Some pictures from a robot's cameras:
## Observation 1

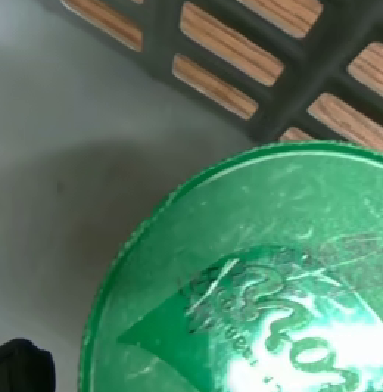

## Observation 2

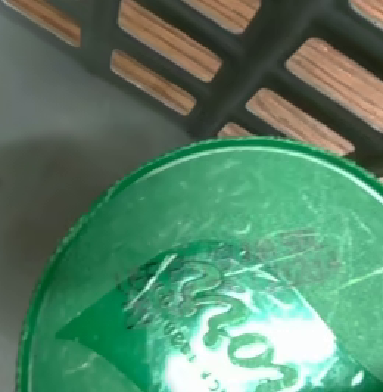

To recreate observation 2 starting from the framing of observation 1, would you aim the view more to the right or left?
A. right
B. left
A
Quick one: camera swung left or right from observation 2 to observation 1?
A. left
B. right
A
